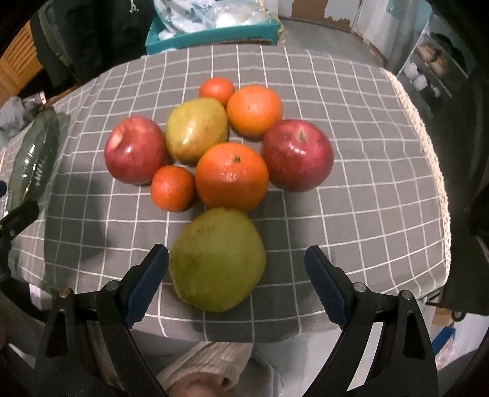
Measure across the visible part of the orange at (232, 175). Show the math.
True size ≈ 6.3 cm
Edges: (195, 171), (268, 180)
Size in pixels = √((268 − 195)² + (180 − 171)²) = 74 px
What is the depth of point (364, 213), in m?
0.180
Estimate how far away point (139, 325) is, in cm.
13.1
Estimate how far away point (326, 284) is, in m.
0.080
